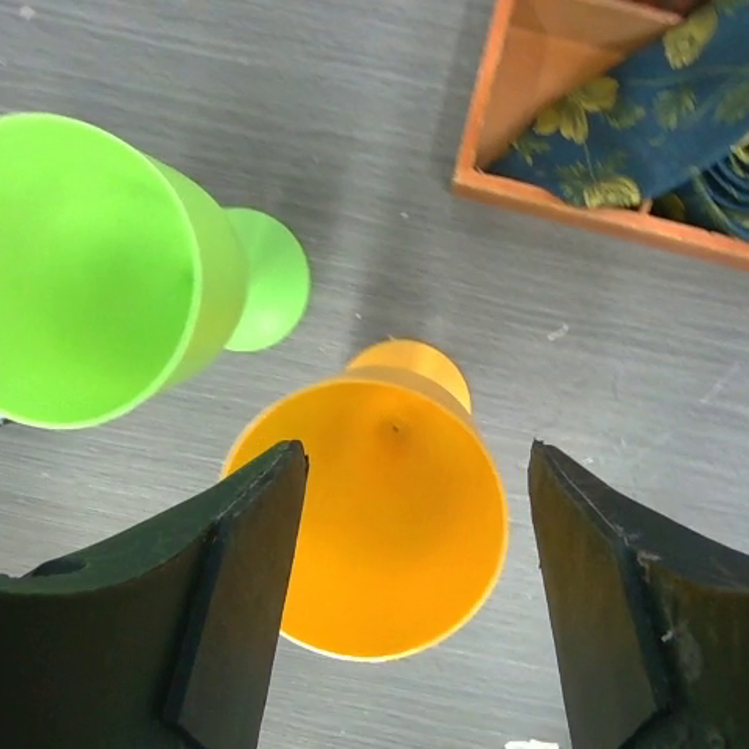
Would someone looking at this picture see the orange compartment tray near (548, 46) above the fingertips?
Yes.
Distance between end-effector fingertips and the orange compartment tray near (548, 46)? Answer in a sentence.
The distance separating the orange compartment tray near (548, 46) from the fingertips is 247 mm.
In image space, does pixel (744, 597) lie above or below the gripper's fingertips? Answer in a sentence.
In the photo, pixel (744, 597) is below the gripper's fingertips.
